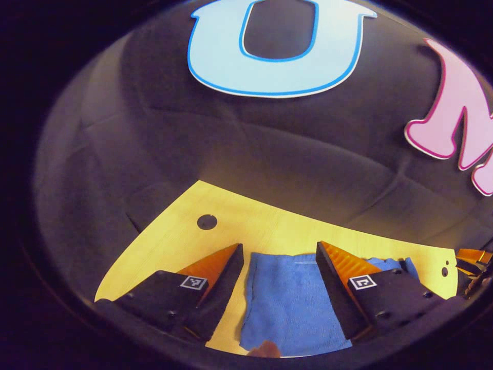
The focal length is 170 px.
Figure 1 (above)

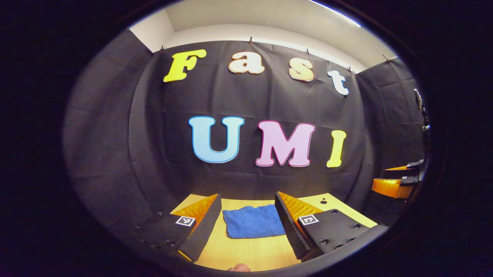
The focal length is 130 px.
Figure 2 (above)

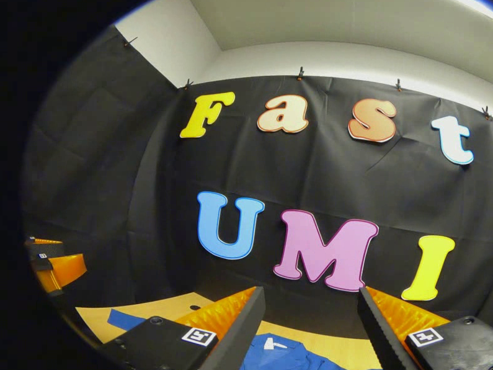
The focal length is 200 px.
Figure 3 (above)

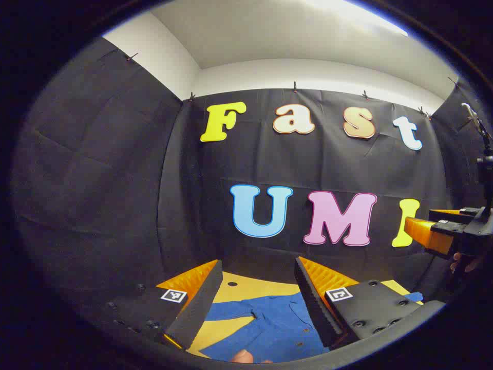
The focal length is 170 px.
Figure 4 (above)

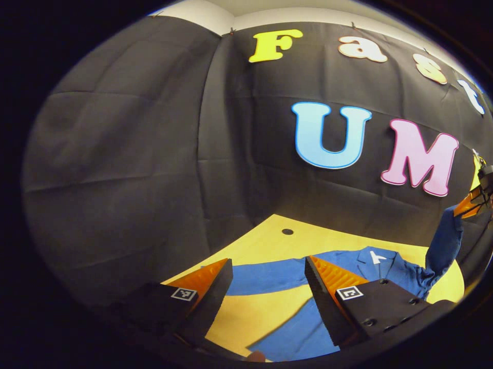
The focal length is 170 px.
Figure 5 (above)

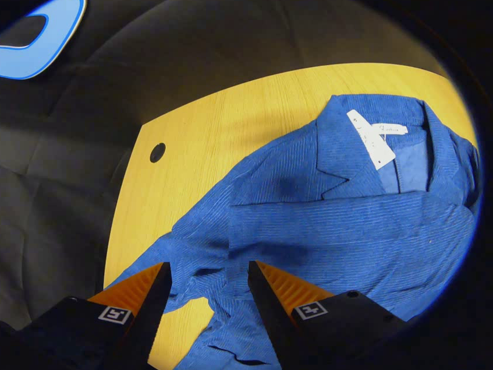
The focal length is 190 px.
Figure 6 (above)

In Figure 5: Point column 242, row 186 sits thirty-six inches from the camera.
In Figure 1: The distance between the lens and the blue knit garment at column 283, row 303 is ten inches.
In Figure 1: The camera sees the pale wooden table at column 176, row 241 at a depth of seventeen inches.
